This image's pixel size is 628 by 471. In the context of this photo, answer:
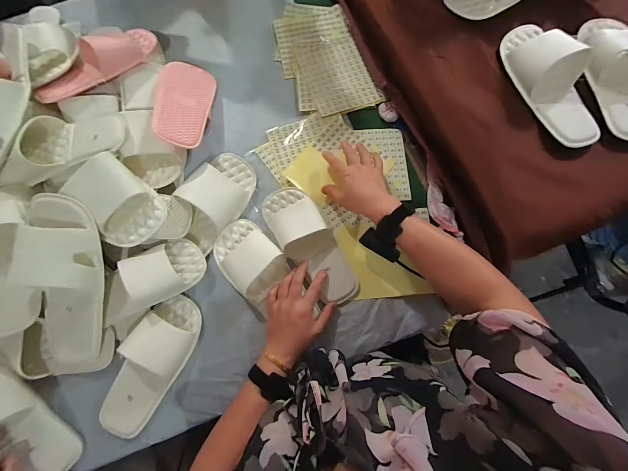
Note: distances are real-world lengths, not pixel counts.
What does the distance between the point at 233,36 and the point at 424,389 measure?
0.763m

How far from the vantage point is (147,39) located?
55.1cm

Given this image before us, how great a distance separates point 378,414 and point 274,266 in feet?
0.921

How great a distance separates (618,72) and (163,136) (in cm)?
75.5

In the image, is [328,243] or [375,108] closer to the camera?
[328,243]

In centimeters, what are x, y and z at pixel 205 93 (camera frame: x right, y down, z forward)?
(-21.3, -27.8, 54.8)

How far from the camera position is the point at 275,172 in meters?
0.557

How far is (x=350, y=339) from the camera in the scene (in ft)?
1.611

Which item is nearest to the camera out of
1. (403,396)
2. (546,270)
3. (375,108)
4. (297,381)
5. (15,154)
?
(403,396)

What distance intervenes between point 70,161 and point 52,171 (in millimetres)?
37

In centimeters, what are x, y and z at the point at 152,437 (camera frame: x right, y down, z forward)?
(-26.9, 33.6, 46.7)

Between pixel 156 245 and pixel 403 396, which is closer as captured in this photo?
pixel 403 396

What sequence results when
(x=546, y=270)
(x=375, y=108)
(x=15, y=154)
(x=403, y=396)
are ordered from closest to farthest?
1. (x=403, y=396)
2. (x=15, y=154)
3. (x=375, y=108)
4. (x=546, y=270)

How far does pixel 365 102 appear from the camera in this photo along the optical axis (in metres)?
0.589

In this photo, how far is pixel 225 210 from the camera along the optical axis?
0.513 meters

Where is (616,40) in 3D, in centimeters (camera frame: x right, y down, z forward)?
(50.2, -32.3, 46.5)

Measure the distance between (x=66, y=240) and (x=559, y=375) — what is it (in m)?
0.678

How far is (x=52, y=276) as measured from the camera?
1.525 feet

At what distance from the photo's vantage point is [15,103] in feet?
1.475

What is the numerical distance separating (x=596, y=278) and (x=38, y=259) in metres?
1.178

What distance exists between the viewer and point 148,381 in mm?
458

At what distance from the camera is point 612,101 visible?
0.467 m

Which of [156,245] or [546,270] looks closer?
[156,245]
